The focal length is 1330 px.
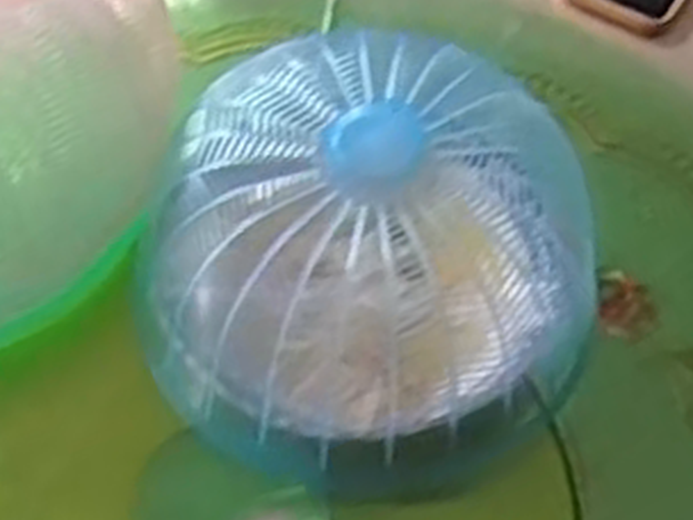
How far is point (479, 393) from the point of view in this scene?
634mm

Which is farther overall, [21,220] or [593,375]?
[593,375]

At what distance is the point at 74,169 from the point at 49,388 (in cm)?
13.0

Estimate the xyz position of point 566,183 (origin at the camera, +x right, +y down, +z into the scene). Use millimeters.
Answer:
(111, -39, 677)

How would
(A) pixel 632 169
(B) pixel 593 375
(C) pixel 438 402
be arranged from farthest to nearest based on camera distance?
1. (A) pixel 632 169
2. (B) pixel 593 375
3. (C) pixel 438 402

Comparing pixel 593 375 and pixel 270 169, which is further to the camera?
pixel 593 375

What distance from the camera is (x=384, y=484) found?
2.197 ft

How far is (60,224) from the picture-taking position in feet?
2.14

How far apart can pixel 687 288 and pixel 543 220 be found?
0.454 ft

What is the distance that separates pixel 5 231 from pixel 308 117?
0.16 meters

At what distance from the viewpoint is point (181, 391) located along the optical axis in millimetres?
668

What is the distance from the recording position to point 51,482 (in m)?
0.67

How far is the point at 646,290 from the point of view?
756 mm

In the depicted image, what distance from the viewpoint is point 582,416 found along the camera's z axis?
0.70 meters

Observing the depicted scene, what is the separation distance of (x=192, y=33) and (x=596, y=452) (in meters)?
0.37

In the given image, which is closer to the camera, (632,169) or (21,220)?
(21,220)

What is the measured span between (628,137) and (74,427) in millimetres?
375

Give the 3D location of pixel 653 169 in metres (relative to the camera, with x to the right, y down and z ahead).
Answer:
(0.185, -0.055, 0.809)

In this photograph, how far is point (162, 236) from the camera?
0.66m

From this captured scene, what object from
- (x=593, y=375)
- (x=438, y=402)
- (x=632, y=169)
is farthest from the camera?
(x=632, y=169)

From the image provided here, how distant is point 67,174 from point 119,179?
0.100 feet

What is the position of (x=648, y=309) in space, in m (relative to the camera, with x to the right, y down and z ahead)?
(0.168, 0.027, 0.752)

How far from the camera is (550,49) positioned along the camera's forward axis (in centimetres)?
85.2
